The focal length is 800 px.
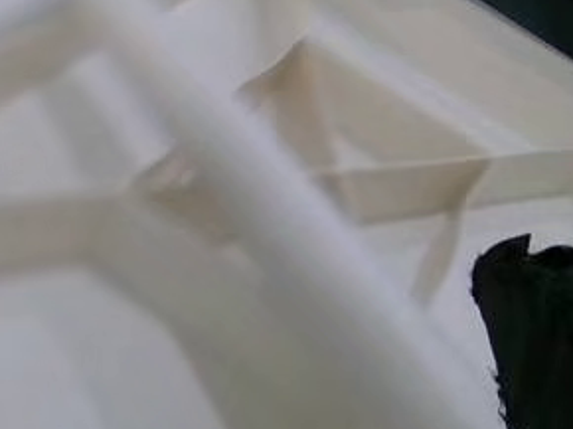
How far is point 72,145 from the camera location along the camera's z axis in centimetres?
24.4

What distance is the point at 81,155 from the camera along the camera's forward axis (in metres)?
0.243

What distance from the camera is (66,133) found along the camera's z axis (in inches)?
9.67

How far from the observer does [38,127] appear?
0.789 feet

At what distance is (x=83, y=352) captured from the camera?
0.641 feet
